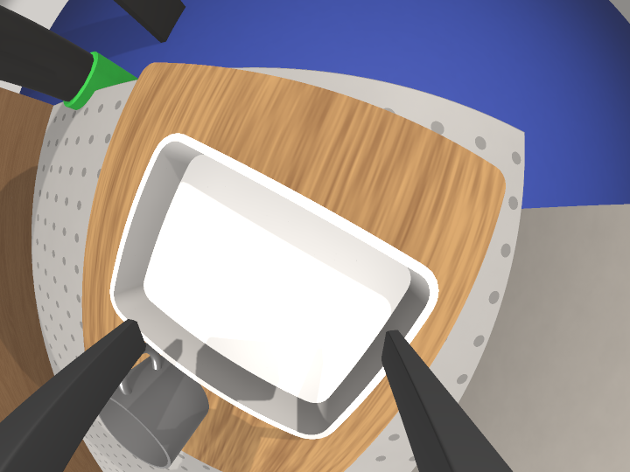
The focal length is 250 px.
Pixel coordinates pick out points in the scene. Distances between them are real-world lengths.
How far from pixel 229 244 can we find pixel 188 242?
0.039m

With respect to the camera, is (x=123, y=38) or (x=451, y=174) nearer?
(x=451, y=174)

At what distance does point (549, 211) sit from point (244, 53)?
119.2 cm

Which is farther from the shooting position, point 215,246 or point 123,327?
point 215,246

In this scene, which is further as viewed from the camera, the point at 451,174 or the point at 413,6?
the point at 413,6

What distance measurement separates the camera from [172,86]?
183 mm

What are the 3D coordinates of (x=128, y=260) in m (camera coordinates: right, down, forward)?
(-0.152, 0.020, 0.160)

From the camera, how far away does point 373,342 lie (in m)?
0.175

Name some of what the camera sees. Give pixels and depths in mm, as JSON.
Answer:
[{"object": "tray", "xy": [262, 289], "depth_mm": 182}, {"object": "mug", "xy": [157, 409], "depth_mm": 136}]

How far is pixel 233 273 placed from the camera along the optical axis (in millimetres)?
183

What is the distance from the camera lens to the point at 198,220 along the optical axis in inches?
7.23

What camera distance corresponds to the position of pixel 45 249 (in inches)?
8.69

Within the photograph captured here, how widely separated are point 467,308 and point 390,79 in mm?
918

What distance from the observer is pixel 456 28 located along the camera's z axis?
72.8cm

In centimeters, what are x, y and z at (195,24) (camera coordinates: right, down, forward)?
(-62.5, -110.7, 83.9)

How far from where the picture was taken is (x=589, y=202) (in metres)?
0.703

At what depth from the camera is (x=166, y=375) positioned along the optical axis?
175 millimetres

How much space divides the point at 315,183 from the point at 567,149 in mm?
1427
